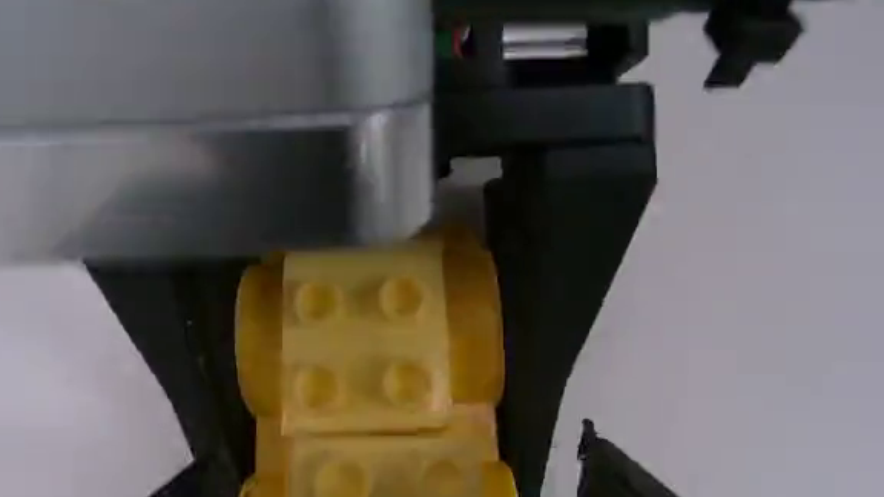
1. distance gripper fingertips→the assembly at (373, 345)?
around 2.2 centimetres
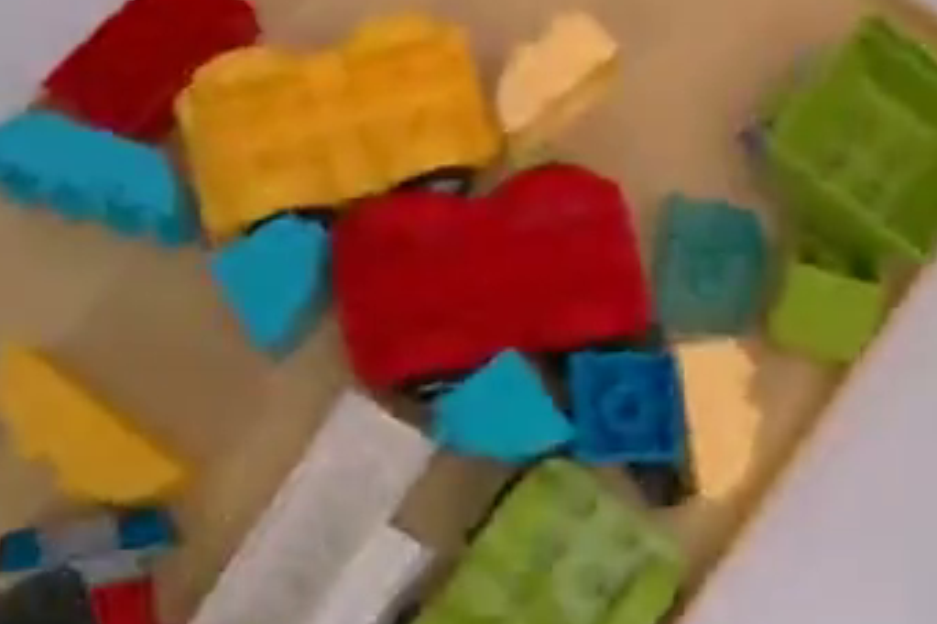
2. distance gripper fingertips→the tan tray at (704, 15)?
around 32.8 centimetres
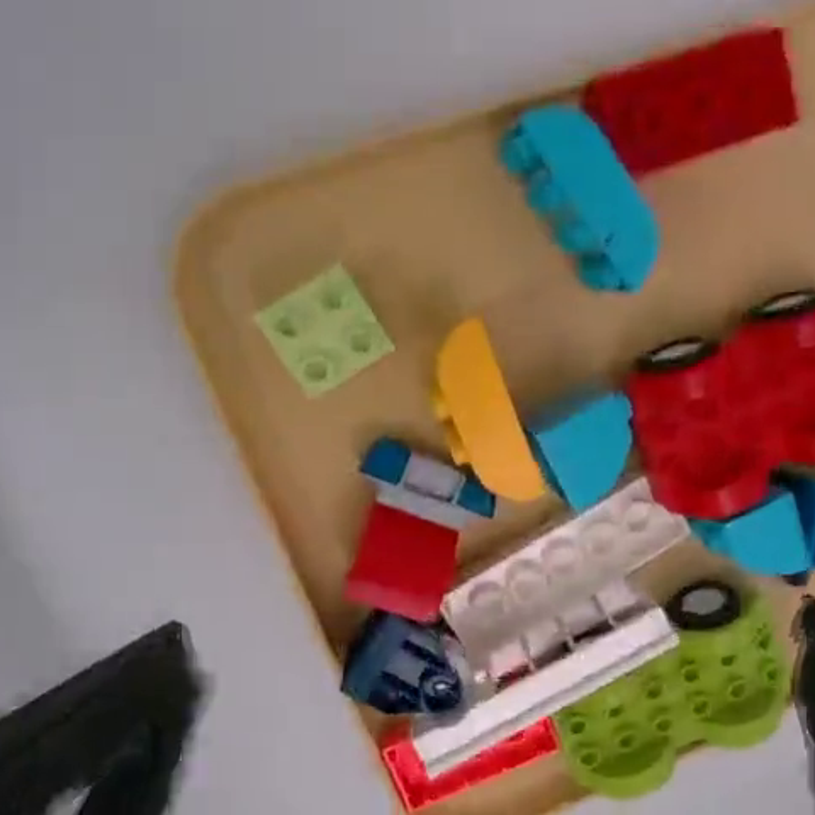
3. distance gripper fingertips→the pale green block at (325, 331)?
around 14.2 centimetres
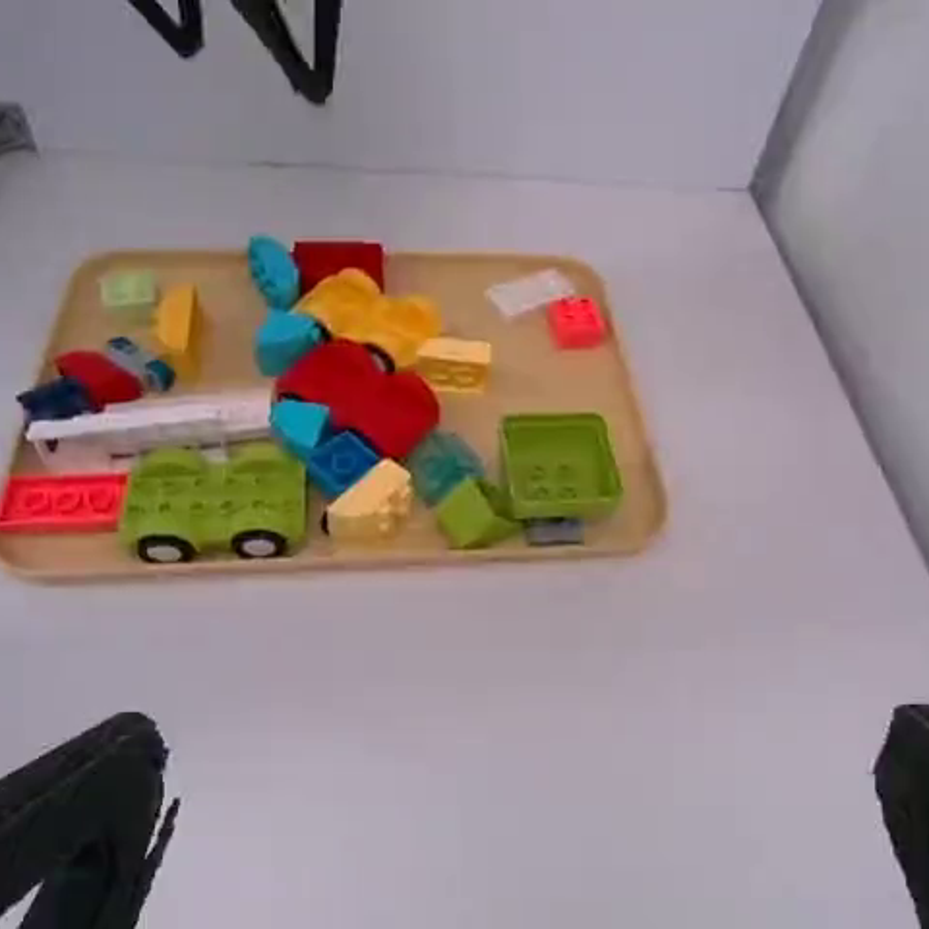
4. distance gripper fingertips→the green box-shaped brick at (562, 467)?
around 35.0 centimetres
